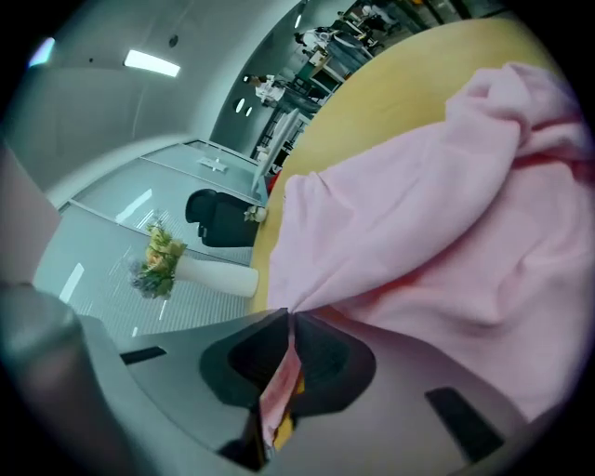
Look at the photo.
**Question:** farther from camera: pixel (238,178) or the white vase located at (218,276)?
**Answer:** pixel (238,178)

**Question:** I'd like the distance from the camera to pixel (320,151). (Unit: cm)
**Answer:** 31.6 centimetres

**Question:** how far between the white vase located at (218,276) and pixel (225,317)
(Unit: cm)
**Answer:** 53.1 centimetres

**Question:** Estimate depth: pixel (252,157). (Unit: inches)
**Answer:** 136.9 inches

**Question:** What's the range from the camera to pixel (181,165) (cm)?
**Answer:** 146.2 centimetres

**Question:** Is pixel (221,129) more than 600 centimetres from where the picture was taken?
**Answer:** no

